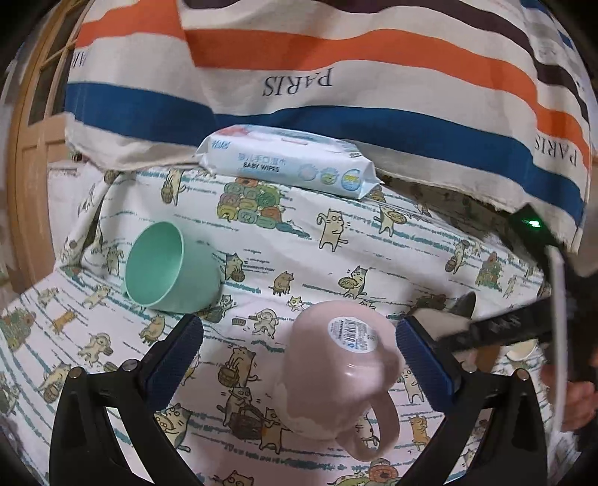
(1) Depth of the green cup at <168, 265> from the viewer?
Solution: Its depth is about 24.4cm.
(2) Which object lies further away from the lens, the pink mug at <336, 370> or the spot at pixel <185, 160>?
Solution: My answer is the spot at pixel <185, 160>.
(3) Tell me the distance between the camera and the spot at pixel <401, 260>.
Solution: Somewhere near 27.9cm.
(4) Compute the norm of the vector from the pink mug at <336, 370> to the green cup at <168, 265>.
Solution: Approximately 22.4cm.
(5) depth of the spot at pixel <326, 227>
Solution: Around 26.3cm.
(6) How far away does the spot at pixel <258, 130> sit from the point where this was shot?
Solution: Somewhere near 27.1cm.
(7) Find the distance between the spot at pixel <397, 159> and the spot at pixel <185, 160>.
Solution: Best guess: 29.7cm.
